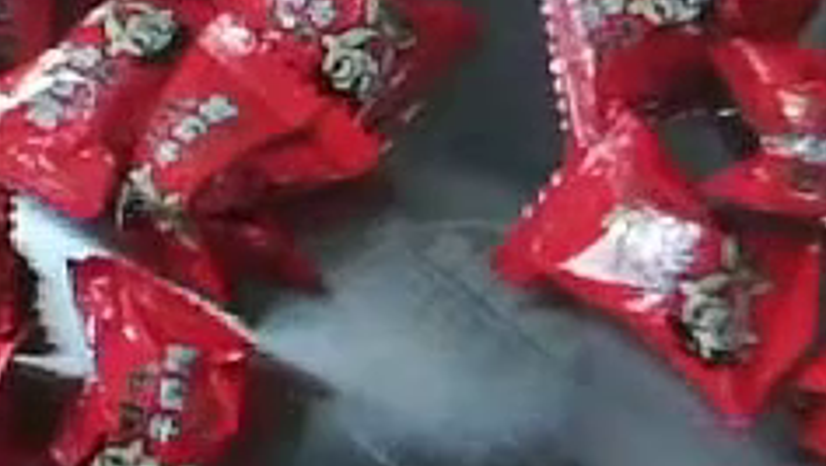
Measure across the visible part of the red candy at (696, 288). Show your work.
Real size ≈ 4.0 cm
Edge pixels: (549, 183), (797, 360)
Size in pixels = √((797 − 549)² + (360 − 183)²) = 305 px
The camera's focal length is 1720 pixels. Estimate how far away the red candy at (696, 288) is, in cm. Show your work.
Distance from the camera = focal length × real size / size in pixels = 1720 × 4.0 / 305 = 22.6 cm
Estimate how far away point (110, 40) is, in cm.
24.3
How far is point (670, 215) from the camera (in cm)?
22.2
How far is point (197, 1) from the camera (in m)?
0.253
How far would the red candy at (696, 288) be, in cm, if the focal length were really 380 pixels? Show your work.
Distance from the camera = focal length × real size / size in pixels = 380 × 4.0 / 305 = 5.0 cm
